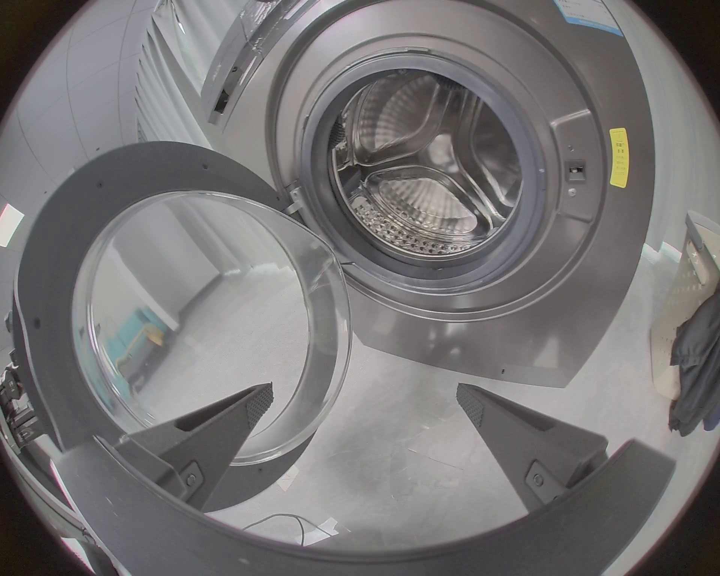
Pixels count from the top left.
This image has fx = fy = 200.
nearer of the drum at x=427, y=172 and the spot at pixel x=372, y=349: The drum at x=427, y=172
the spot at pixel x=319, y=184 depth (from camera): 29.4 cm
the spot at pixel x=524, y=300 depth from viewpoint: 22.2 cm
estimated depth of the spot at pixel x=521, y=255: 18.8 cm
farther one between the spot at pixel x=404, y=434 and the spot at pixel x=398, y=169: The spot at pixel x=398, y=169
the spot at pixel x=258, y=375 to the drum at x=427, y=172 straight line: 102.0 cm
depth to the spot at pixel x=258, y=375: 79.8 cm
Euclidean the spot at pixel x=319, y=184–the spot at pixel x=404, y=434: 57.0 cm
